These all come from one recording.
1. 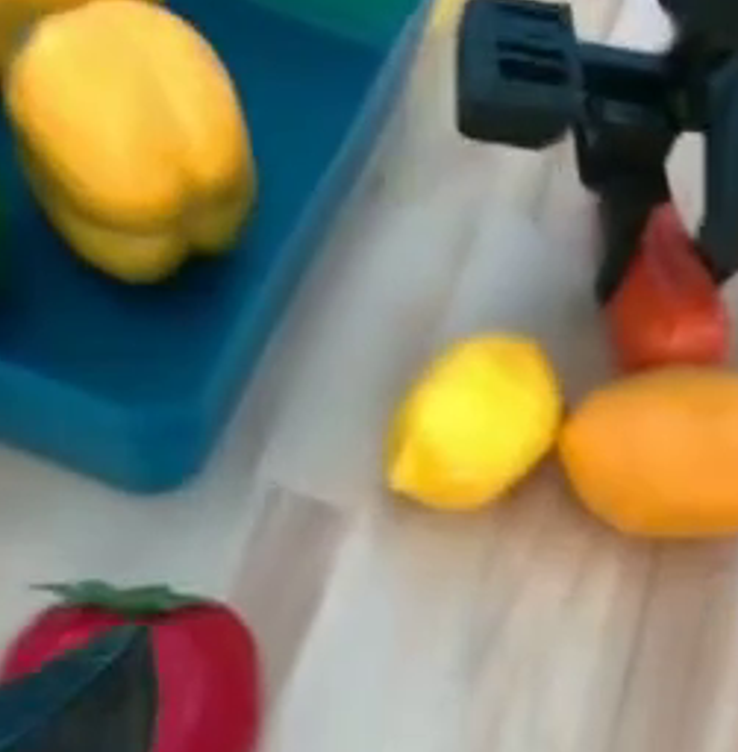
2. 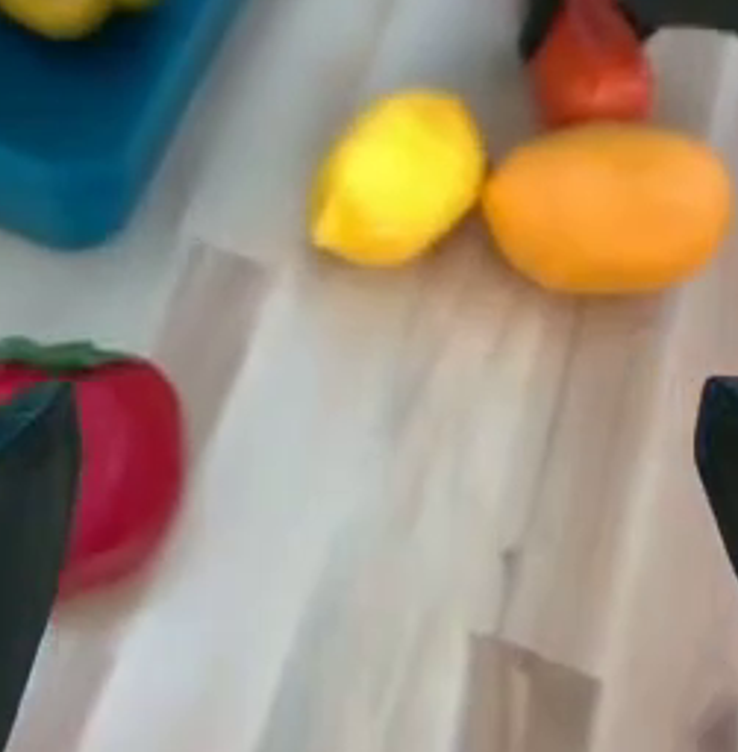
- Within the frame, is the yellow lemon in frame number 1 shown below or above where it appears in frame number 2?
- below
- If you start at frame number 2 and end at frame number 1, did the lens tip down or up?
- up
